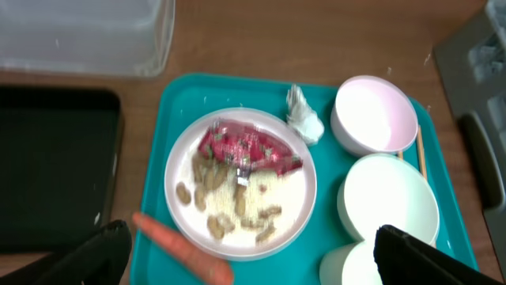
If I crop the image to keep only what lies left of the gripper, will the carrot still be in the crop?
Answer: yes
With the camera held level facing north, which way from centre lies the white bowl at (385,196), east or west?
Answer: east
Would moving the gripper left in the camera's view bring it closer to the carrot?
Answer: yes
